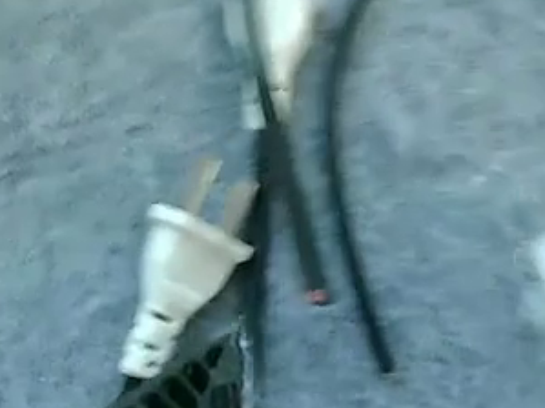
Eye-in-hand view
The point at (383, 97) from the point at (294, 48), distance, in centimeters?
about 2.8 centimeters
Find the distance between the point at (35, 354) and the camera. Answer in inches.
about 8.6 inches
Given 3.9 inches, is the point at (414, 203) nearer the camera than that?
no
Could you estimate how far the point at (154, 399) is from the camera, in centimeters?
about 11.3 centimeters
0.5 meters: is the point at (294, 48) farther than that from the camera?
no
